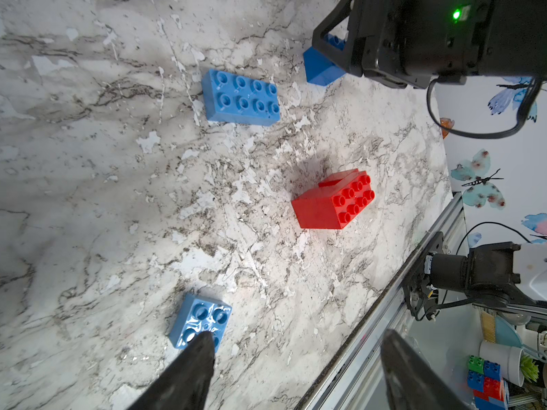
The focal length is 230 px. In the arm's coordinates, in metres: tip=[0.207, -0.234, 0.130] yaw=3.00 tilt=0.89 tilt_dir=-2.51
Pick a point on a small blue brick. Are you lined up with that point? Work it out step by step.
Small blue brick: at (205, 313)
Spot straight below the gripper: (199, 291)
Offset right in the picture ≈ 0.001 m
Offset up in the picture ≈ -0.014 m
Picture right, in the arm's axes = (cos(yaw), sin(yaw)) = (cos(3.00), sin(3.00)) = (-0.990, 0.141)
Picture up, in the arm's axes = (-sin(yaw), cos(yaw)) = (-0.141, -0.990)
Move = offset right × picture right + offset up × picture up = 0.001 × (-0.990, 0.141) + (-0.014) × (-0.141, -0.990) = (0.001, 0.014) m
Target = tip + move = (0.207, -0.234) + (0.001, 0.014) = (0.208, -0.220) m
Length of the move = √(0.001² + 0.014²) = 0.014 m
Lined up (within 0.02 m)? 0.014 < 0.02, so yes
